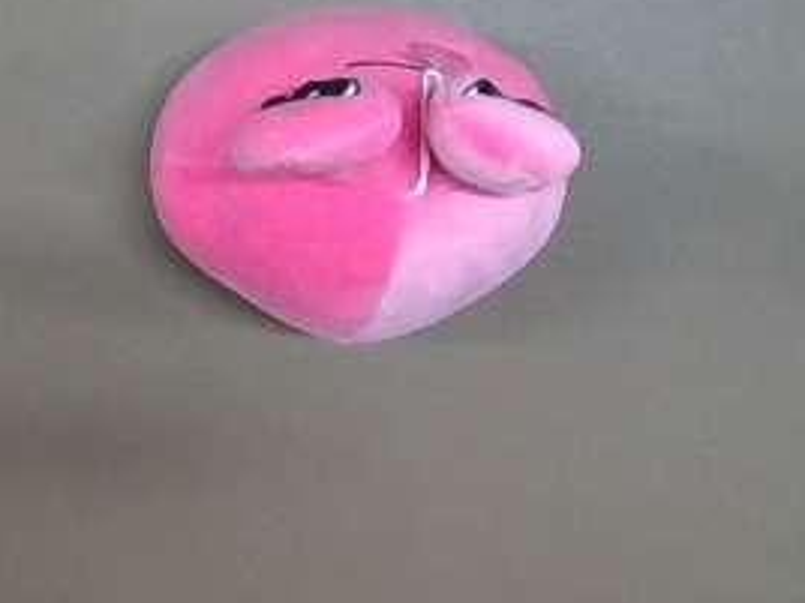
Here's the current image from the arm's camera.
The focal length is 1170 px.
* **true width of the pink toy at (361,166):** 0.173 metres
